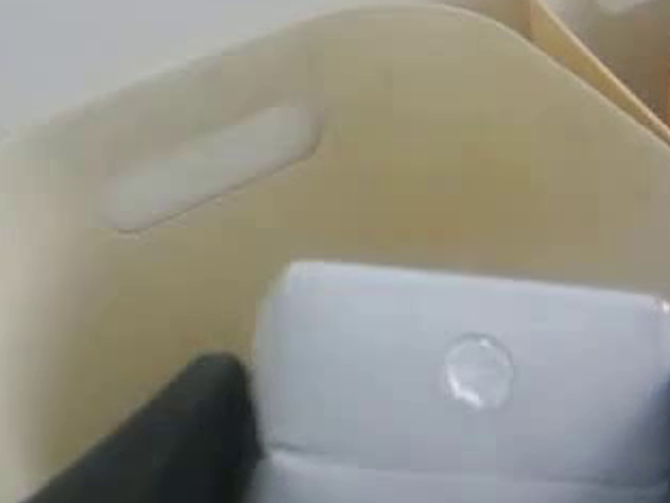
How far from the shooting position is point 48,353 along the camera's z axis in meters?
0.33

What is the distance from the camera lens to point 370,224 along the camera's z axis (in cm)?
36.6

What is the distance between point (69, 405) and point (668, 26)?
0.26 m

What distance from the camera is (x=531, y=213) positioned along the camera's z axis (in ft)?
1.00

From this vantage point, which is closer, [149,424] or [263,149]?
[149,424]

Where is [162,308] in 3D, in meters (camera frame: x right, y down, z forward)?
(-0.056, 0.018, 0.357)

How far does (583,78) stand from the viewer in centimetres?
28.5

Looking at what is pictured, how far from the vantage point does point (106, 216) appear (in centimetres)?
33.0

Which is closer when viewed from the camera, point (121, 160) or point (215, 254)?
point (121, 160)

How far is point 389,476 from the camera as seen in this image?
0.10 m

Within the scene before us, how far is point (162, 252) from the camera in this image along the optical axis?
0.35m

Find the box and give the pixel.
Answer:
[462,379]

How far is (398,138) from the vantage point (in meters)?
0.34

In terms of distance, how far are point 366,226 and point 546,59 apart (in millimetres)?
111

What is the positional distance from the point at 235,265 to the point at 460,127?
0.09 meters

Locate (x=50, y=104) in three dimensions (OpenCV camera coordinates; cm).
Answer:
(-8.0, -4.2, 31.0)

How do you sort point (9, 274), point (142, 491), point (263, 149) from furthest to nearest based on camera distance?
point (263, 149), point (9, 274), point (142, 491)
